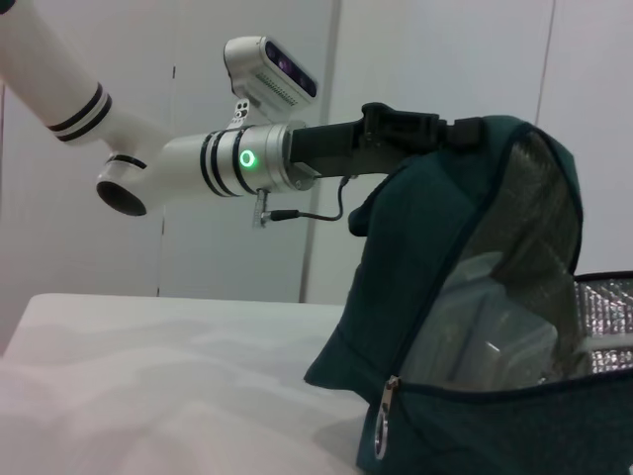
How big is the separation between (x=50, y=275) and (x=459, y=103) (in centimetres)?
97.4

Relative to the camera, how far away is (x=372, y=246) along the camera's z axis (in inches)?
14.67

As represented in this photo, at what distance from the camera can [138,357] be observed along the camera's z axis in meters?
0.57

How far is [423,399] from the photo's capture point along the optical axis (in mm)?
341

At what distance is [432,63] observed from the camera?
3.043 feet

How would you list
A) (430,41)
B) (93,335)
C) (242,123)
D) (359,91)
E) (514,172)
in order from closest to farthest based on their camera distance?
(514,172) → (242,123) → (93,335) → (430,41) → (359,91)

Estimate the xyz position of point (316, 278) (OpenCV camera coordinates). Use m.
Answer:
(-0.017, 0.094, 1.418)

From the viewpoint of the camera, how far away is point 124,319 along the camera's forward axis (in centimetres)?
67.4

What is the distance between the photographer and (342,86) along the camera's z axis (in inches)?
49.22

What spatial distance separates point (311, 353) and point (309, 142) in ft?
0.97

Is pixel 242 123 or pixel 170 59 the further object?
pixel 170 59

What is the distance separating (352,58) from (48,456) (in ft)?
3.25

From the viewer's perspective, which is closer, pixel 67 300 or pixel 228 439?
pixel 228 439

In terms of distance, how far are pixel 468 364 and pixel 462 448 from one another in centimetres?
8.6

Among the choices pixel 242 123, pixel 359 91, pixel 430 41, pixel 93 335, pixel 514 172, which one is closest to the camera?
pixel 514 172

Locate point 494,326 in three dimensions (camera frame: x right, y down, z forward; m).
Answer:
(0.120, 0.061, 0.423)

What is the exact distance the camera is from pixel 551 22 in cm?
69.7

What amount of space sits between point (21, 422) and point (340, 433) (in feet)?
0.78

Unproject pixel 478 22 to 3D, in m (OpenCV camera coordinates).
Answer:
(0.211, -0.296, 0.823)

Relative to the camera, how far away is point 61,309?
67.3 cm

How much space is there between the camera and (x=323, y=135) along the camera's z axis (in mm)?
440

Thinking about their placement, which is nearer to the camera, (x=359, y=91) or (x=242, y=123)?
(x=242, y=123)

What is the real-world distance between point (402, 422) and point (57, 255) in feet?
3.83
